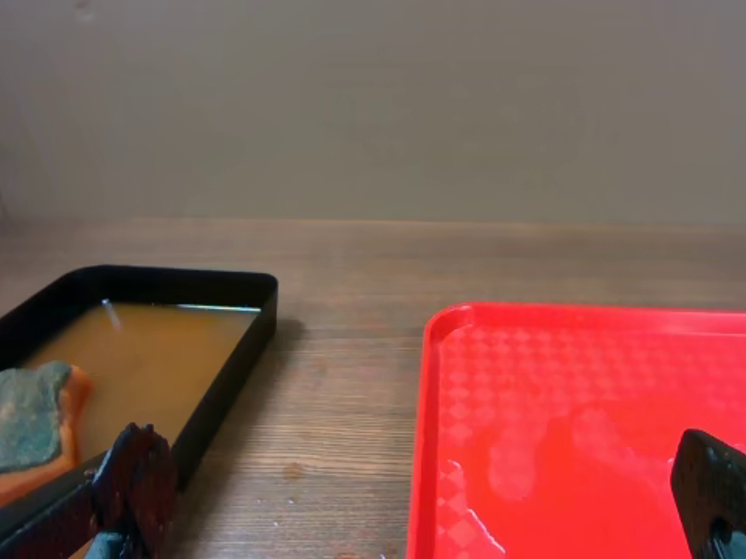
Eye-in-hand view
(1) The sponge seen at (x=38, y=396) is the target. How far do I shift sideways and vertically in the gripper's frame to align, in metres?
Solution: 0.234 metres left, 0.124 metres down
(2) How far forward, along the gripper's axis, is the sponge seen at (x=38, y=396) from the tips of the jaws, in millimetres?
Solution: approximately 170 millimetres
